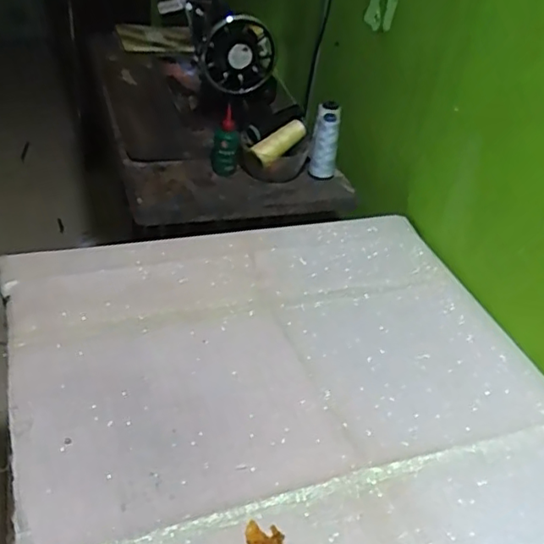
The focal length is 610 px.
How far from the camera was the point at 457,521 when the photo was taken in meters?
0.577

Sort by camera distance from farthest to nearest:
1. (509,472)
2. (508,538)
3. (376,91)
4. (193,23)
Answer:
1. (193,23)
2. (376,91)
3. (509,472)
4. (508,538)

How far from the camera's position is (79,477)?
57.5 centimetres

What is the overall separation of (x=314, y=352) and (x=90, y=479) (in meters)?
0.289

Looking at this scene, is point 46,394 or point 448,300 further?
point 448,300

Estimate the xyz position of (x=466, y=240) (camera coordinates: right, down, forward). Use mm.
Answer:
(269, -43, 848)

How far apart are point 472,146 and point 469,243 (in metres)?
0.130

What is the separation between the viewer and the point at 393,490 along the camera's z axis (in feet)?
1.965

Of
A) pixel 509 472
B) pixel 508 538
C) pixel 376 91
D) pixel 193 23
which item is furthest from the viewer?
pixel 193 23

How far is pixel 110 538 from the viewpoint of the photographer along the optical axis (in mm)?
531

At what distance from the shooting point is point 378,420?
26.02 inches

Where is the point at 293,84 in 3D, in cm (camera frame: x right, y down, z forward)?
(4.6, -39.4, 127.6)

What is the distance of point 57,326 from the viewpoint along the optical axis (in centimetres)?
72.7

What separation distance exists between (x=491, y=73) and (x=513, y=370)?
36.9cm

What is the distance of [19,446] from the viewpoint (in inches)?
23.34

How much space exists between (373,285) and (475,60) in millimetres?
322

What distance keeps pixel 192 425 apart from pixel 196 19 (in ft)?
2.692

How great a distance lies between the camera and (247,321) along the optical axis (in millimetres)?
776

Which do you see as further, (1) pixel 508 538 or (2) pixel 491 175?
(2) pixel 491 175

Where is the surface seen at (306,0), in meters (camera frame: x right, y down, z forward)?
(0.065, -0.508, 1.137)

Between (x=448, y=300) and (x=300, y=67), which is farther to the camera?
(x=300, y=67)

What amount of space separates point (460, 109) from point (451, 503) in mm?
505

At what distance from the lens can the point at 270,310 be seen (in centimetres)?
79.3
